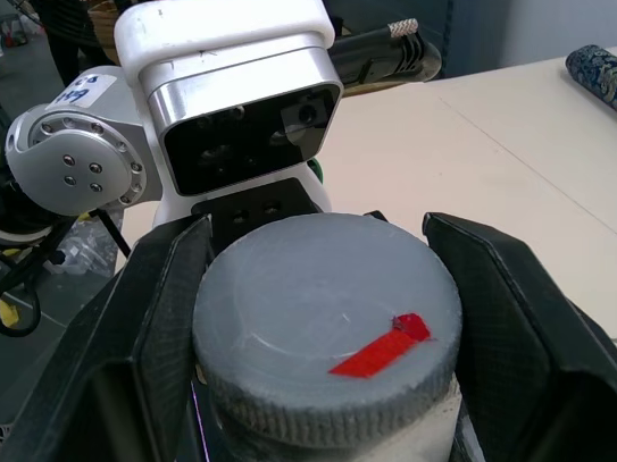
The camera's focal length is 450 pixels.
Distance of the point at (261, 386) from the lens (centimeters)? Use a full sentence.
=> Seen from the camera, the point at (261, 386) lies at a depth of 6.4 centimeters.
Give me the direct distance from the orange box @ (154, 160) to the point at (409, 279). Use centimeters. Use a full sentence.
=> I'd need a view that shows the orange box, and this one doesn't.
